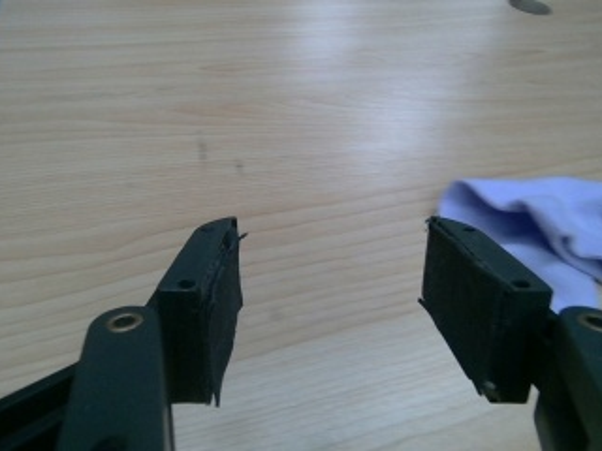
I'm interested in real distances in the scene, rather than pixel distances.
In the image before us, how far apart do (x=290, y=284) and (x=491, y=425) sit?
0.328 ft

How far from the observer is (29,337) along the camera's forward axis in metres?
0.163

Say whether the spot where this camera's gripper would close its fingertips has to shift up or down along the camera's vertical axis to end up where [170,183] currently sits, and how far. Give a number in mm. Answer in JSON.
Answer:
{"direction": "up", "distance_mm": 31}

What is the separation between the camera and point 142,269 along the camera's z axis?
19.0 cm

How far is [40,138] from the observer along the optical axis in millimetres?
242

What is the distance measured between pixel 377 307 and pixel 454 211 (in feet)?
0.255

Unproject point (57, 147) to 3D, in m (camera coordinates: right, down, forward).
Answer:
(-0.146, -0.047, 0.239)

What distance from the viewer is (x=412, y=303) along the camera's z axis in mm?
194

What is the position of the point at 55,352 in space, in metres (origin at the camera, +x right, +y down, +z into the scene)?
(-0.099, 0.051, 0.160)

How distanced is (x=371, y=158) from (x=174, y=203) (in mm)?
125

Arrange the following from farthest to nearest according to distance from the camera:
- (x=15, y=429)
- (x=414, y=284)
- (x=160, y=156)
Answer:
(x=160, y=156) → (x=414, y=284) → (x=15, y=429)

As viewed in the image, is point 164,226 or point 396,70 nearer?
point 164,226

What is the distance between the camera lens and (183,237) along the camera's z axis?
0.672 feet

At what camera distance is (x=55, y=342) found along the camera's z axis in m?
0.163

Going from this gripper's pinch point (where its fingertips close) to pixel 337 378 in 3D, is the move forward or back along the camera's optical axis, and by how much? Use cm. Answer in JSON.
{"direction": "forward", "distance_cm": 5.3}

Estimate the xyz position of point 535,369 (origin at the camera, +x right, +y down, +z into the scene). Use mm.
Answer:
(41, 25, 73)

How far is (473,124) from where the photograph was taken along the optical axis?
0.299m

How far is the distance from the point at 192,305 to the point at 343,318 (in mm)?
124

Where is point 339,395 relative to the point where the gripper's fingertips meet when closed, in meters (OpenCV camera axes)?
(0.009, 0.060, 0.049)

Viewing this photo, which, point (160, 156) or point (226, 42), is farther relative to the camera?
point (226, 42)

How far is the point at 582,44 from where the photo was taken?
41.8 centimetres

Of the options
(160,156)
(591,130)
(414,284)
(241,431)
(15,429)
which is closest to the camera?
(15,429)

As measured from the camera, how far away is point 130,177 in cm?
22.8

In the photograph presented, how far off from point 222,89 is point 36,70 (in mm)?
136

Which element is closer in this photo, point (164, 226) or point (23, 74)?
point (164, 226)

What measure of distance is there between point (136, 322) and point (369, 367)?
0.126m

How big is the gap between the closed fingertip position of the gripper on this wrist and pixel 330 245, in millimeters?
98
